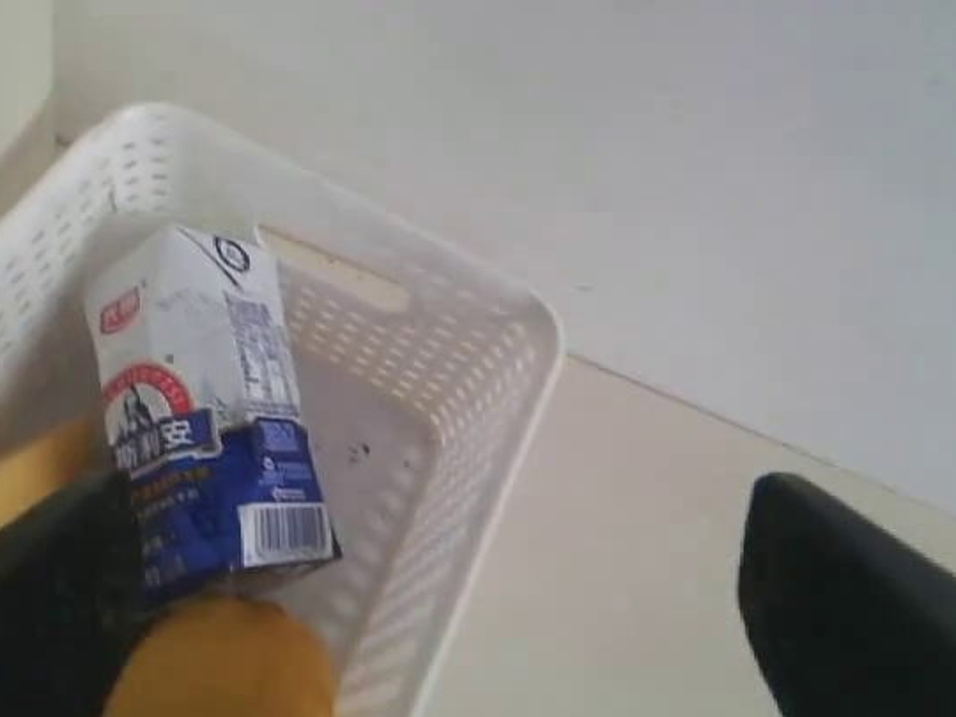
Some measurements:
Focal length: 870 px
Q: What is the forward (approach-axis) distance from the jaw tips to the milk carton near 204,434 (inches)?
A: 4.0 in
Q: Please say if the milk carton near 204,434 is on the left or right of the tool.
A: left
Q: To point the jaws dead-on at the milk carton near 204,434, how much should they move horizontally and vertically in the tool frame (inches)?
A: 2.4 in left and 1.6 in down
